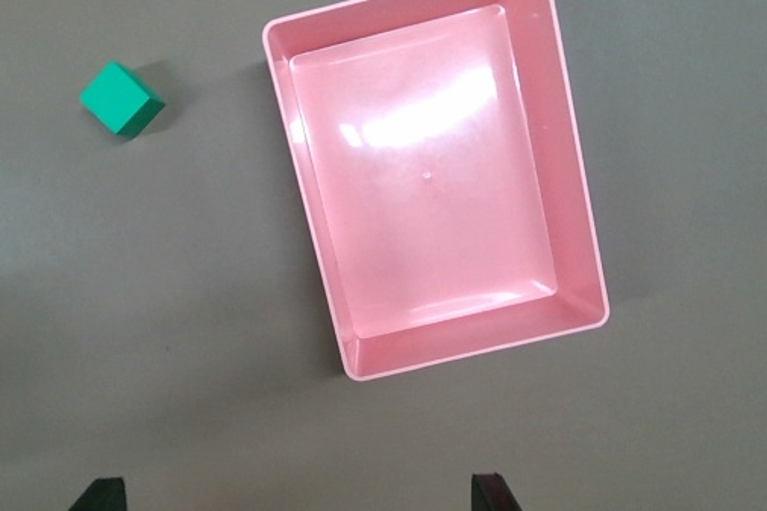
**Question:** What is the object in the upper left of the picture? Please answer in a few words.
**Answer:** A green block

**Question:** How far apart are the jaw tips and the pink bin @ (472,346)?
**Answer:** 15.9 in.

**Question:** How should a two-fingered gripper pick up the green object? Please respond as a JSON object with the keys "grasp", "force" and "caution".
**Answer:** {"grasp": "Align the fingers with two opposite flat faces and close from above", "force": "gentle to moderate", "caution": "Avoid gripping across the corners, as the object may twist or slip"}

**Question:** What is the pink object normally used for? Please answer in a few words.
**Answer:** Holding or storing items

